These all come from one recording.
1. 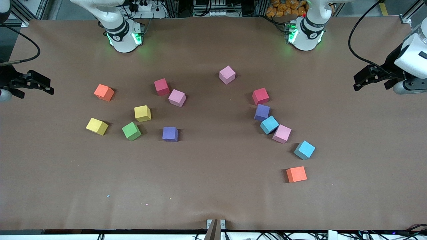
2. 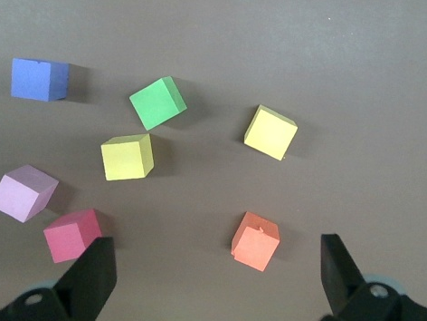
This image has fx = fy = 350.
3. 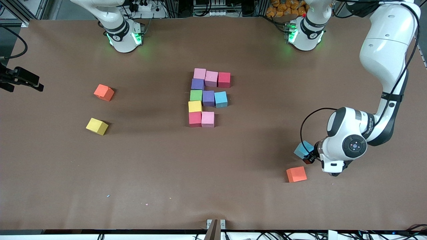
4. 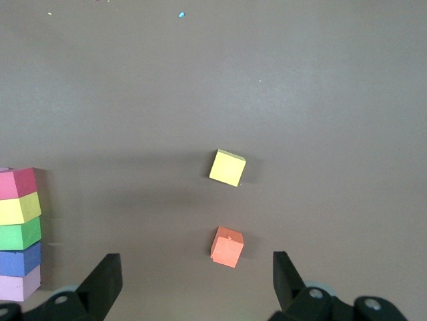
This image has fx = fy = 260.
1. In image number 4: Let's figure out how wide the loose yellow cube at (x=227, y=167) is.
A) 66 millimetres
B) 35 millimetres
A)
